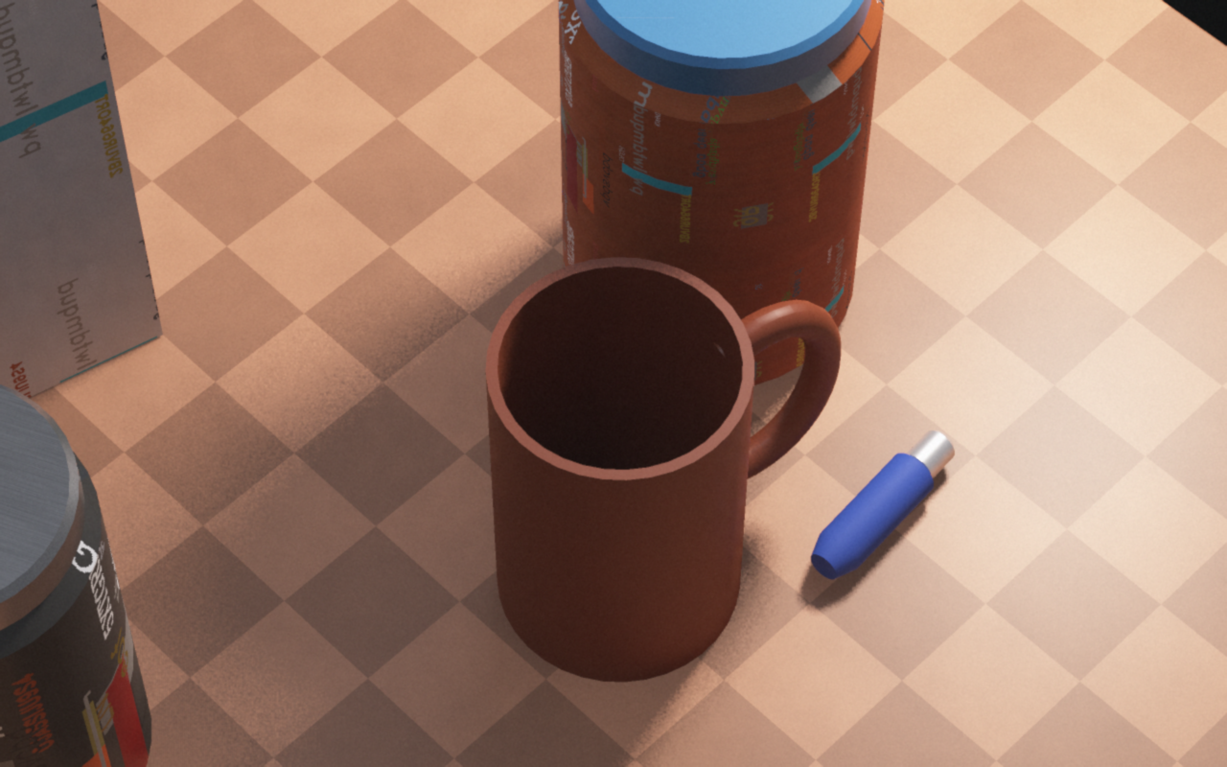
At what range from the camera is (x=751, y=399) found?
0.831 m

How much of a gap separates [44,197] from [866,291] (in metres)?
0.247

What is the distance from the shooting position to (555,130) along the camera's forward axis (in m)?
1.007

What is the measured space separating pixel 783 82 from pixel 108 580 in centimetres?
21.3

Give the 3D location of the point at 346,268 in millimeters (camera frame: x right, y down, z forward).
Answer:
(-80, -34, 978)

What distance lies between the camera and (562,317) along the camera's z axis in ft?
2.827

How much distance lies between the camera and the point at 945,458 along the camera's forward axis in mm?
930

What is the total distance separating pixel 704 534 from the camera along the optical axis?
2.790ft

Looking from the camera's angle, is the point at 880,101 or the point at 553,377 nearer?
the point at 553,377

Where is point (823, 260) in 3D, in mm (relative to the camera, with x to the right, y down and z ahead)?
(59, -35, 915)

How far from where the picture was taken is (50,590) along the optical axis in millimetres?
777

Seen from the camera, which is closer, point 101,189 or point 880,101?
point 101,189

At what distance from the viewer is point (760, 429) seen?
0.912 meters

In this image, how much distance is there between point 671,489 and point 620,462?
10.8 cm

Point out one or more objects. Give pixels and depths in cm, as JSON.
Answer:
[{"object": "plug", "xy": [881, 506], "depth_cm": 91.5}]

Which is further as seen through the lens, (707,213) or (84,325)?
(84,325)

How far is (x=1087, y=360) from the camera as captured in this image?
3.150 ft

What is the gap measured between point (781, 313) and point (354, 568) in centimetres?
15.0
